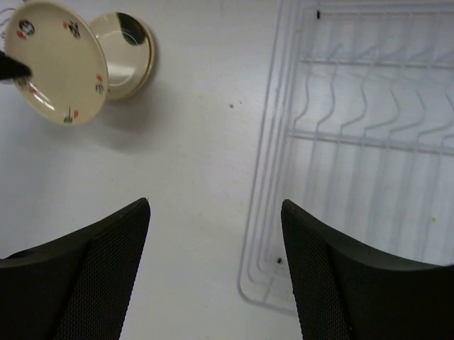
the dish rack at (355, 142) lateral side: Right
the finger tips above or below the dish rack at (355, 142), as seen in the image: Below
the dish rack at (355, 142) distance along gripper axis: 0.197 meters
